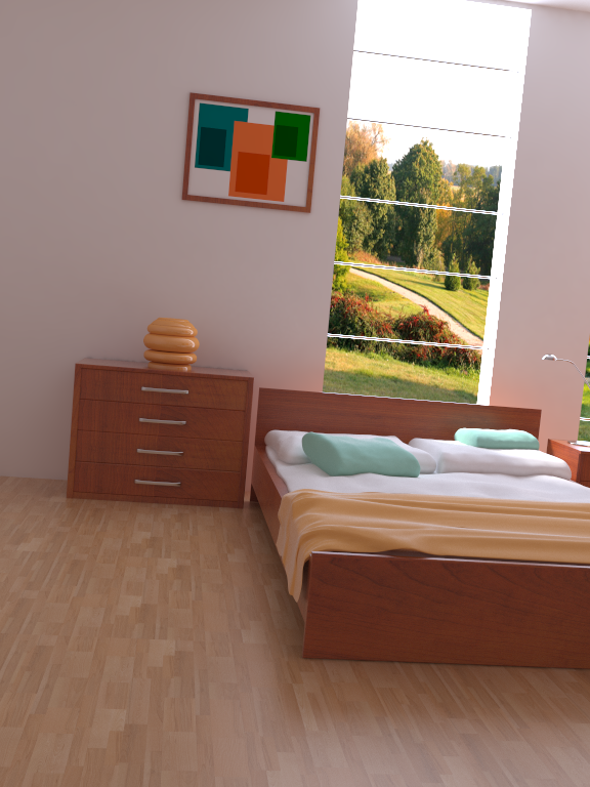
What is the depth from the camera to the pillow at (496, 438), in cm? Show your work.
Edges: (454, 437), (538, 440)
Actual span parallel to the image plane ~ 39.5 cm
Span in the image = sqrt((538 - 454)**2 + (440 - 437)**2) = 84 px
Focal length ~ 910 px
Depth = focal length * actual span / span in the image = 910 * 39.5 / 84 = 427.9 cm
